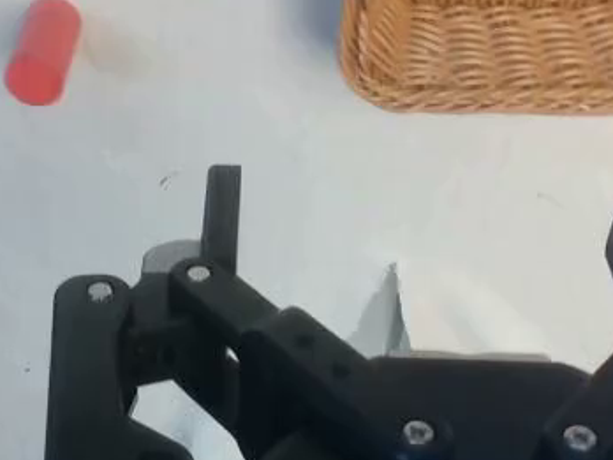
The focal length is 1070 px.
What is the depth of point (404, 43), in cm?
54.0
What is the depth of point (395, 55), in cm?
53.4
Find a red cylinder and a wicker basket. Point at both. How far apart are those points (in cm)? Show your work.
Red cylinder: at (44, 48), depth ≈ 53.7 cm
Wicker basket: at (550, 34), depth ≈ 54.6 cm
Gap in the image plane ≈ 25.4 cm
Depth gap = 54.6 - 53.7 = 0.9 cm
Distance = √(gap in the image plane² + depth gap²) = √(25.4² + 0.9²) = 25.4 cm
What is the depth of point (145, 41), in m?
0.588
